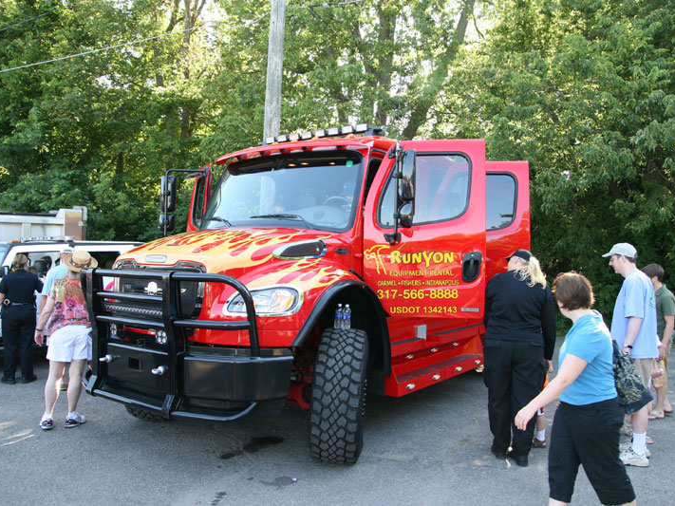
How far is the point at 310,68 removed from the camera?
14.4m

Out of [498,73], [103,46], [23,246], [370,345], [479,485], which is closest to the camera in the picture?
[479,485]

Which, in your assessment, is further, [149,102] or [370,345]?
[149,102]

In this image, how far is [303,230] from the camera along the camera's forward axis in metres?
4.71

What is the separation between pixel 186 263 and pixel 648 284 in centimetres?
375

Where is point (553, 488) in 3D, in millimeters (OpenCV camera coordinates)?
(1206, 1318, 2990)

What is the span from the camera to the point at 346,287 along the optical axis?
163 inches

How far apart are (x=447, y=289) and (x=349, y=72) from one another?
9.17 m

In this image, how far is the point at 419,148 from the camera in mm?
4726

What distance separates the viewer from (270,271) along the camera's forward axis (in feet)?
13.4

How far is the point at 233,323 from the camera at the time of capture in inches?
143

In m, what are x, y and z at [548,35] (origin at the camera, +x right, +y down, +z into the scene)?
(5.04, -5.20, 12.79)

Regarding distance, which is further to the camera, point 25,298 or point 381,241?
point 25,298

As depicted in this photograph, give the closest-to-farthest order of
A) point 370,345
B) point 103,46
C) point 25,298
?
point 370,345, point 25,298, point 103,46

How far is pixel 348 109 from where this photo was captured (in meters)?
13.1

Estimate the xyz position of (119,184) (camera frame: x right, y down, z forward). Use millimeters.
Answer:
(-7087, -2219, 17505)

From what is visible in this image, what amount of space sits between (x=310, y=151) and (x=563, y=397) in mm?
3152

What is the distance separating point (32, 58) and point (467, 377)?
671 inches

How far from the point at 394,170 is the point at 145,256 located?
2.16 meters

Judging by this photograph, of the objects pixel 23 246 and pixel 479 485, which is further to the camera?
pixel 23 246

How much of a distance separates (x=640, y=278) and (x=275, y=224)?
123 inches

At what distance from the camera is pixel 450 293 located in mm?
4501

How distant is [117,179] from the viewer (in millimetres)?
17506
